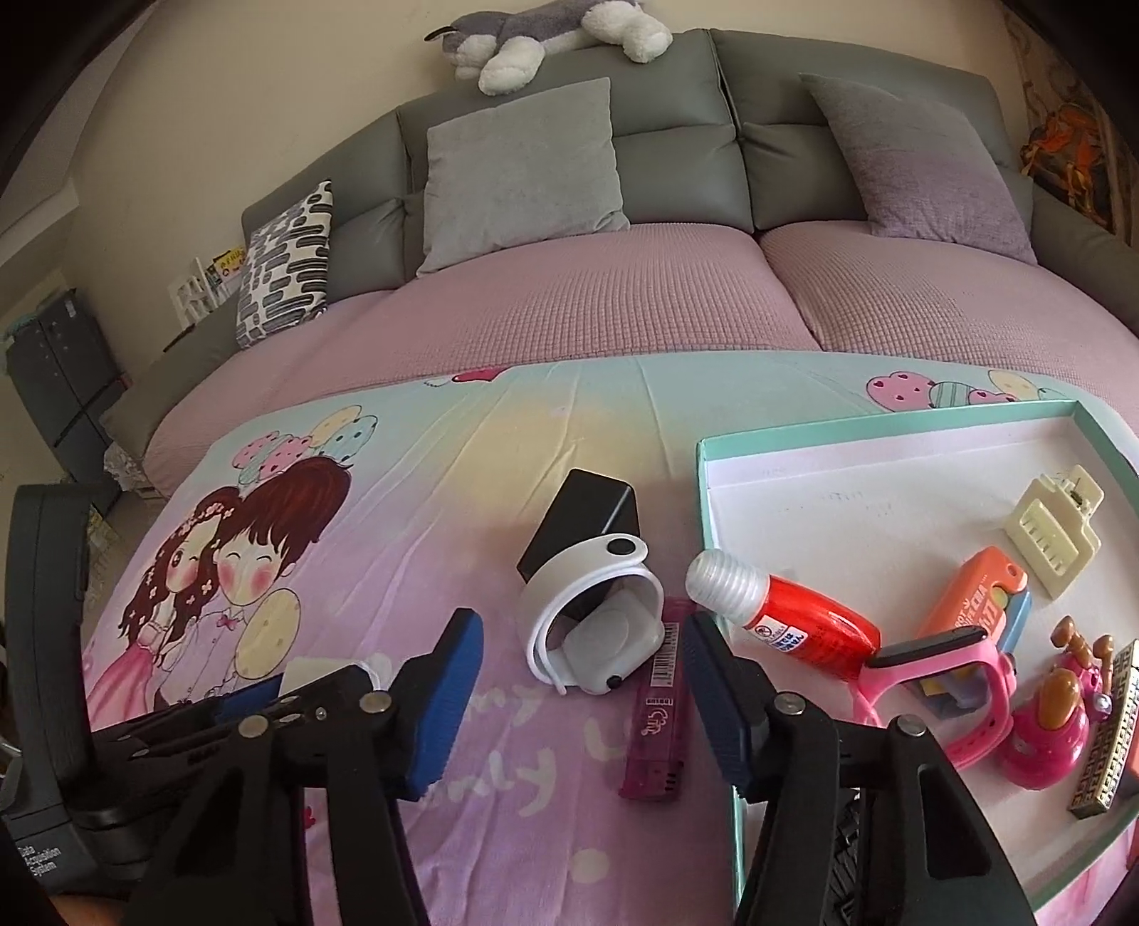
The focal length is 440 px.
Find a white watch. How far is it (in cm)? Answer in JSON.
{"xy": [599, 654], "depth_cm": 15.5}
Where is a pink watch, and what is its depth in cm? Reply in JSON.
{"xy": [903, 664], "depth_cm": 9.7}
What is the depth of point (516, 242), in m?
0.659
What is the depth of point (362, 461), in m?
0.304
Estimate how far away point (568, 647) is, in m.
0.170
